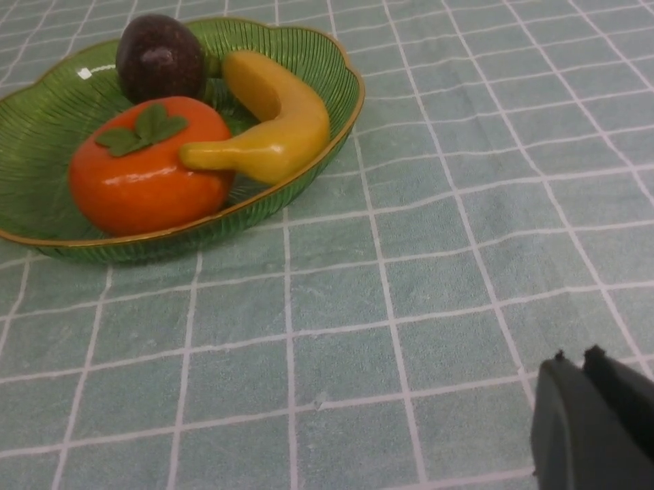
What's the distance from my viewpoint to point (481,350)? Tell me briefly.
0.262 metres or so.
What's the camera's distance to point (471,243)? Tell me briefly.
The camera is 0.310 metres from point (471,243).
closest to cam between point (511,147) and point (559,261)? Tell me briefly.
The nearer one is point (559,261).
